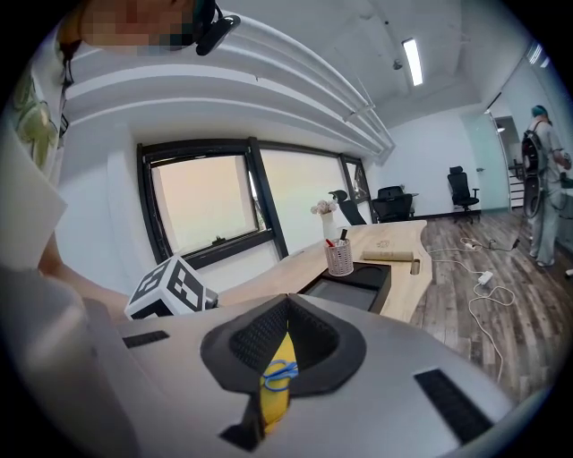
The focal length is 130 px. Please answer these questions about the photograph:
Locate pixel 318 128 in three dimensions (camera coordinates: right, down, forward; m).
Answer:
(0.353, -1.162, 1.352)

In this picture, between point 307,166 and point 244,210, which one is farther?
point 307,166

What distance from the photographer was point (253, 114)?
2.832 ft

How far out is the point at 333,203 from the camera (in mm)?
732

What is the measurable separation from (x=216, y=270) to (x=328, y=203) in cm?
95.1

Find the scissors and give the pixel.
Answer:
[281, 372]

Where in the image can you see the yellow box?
(273,400)

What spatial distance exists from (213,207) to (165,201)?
396 mm

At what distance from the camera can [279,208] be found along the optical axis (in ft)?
4.454

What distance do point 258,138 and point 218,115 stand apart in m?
0.497

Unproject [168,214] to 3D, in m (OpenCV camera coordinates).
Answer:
(-0.922, -0.105, 0.845)

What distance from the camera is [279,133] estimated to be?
1173mm

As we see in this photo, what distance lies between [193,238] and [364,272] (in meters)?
1.177

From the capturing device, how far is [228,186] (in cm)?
114.2

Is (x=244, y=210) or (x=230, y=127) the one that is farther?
(x=244, y=210)

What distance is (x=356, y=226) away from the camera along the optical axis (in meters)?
1.192

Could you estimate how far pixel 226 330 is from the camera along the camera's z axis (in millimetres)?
52

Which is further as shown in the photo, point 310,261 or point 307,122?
point 307,122

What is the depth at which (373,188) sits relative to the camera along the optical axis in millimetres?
2743
